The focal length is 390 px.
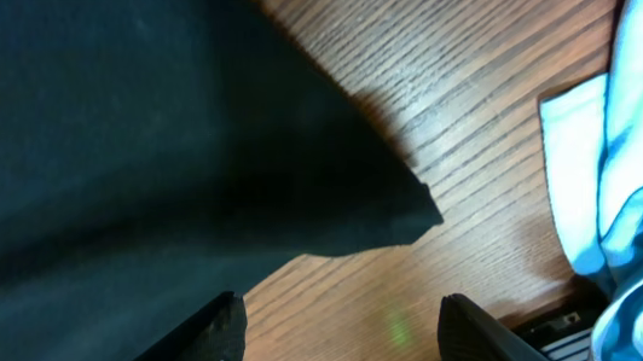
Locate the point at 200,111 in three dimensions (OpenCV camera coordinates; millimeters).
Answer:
(-43, -25, 141)

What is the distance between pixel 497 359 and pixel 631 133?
141mm

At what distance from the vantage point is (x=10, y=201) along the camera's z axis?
158 mm

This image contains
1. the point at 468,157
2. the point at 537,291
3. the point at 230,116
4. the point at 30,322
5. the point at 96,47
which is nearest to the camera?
the point at 96,47

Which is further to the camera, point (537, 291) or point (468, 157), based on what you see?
point (537, 291)

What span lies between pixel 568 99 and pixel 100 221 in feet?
0.648

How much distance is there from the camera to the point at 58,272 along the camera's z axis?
18.3 centimetres

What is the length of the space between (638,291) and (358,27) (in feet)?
0.686

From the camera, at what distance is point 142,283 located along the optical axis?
193 mm

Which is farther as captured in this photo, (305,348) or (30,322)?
(305,348)

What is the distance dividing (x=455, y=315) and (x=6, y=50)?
0.482 ft

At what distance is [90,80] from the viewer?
0.426 ft

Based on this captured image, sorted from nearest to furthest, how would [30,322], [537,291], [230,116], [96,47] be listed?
[96,47] < [230,116] < [30,322] < [537,291]

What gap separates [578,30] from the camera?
13.3 cm

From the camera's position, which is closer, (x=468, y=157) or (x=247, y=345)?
(x=468, y=157)

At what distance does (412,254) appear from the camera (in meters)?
0.207

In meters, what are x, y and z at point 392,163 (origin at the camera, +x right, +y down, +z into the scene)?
(0.030, -0.007, 0.164)

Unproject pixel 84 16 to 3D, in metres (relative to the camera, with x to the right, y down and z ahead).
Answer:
(-0.070, -0.049, 0.117)

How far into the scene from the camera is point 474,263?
0.716ft

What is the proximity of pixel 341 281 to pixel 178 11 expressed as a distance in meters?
0.154

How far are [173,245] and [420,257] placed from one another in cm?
12.3

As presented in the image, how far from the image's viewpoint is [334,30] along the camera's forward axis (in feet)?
0.416

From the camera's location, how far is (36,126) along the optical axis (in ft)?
0.454
